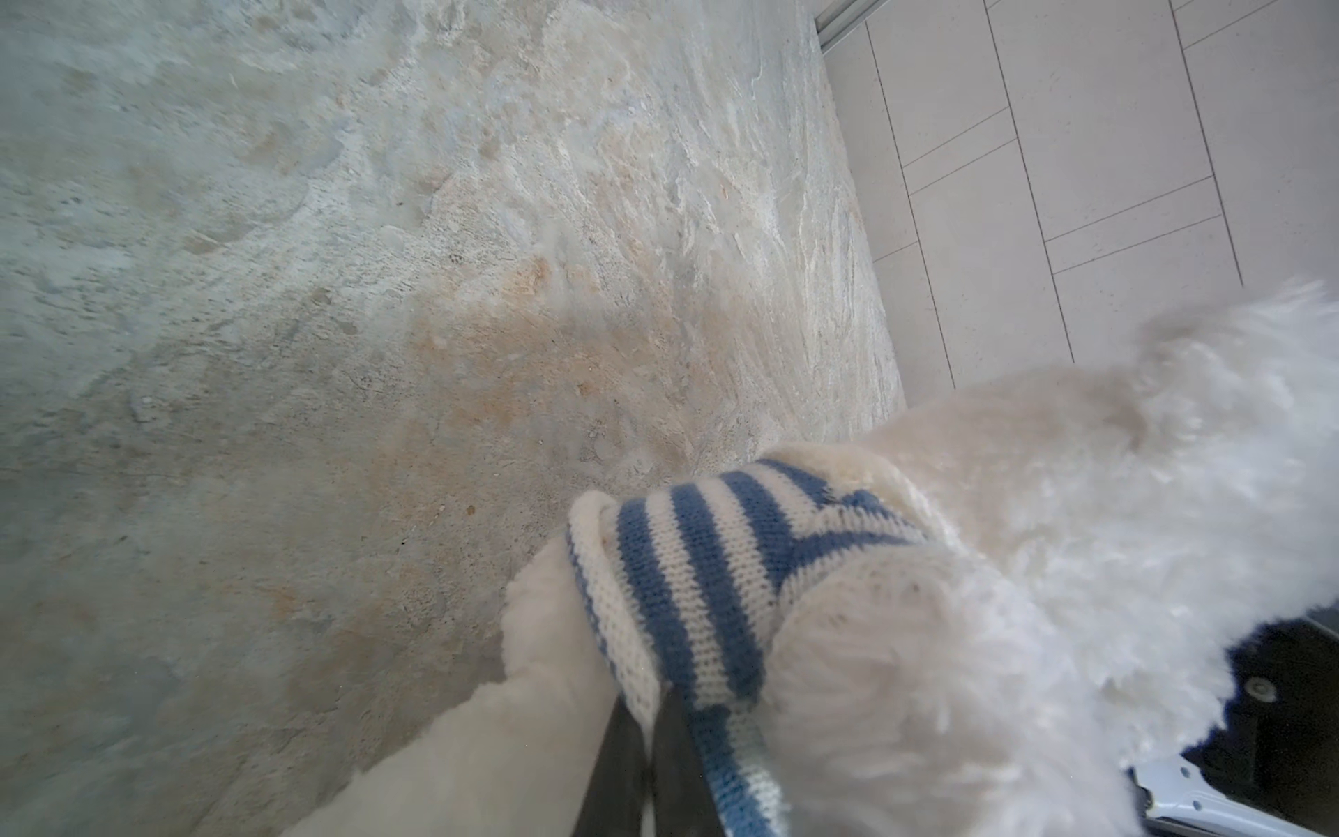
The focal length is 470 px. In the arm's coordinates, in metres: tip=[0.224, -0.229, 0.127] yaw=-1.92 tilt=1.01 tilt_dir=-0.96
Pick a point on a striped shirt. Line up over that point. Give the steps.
Striped shirt: at (688, 579)
Going straight down, the gripper lands at: (642, 716)
Error right in the picture ≈ 0.000 m
Error up in the picture ≈ 0.024 m
Picture right, in the arm's axes = (cos(yaw), sin(yaw)) = (cos(-1.92), sin(-1.92)) = (-0.342, -0.940)
Picture up, in the arm's axes = (-sin(yaw), cos(yaw)) = (0.940, -0.342)
Move = error right * picture right + error up * picture up = 0.000 * (-0.342, -0.940) + 0.024 * (0.940, -0.342) = (0.023, -0.008) m
Target = tip + move = (0.224, -0.229) + (0.023, -0.008) = (0.247, -0.237) m
Distance to move = sqrt(0.023^2 + (-0.008)^2) = 0.024 m
Lined up before moving (within 0.02 m)? 0.024 >= 0.02, so no
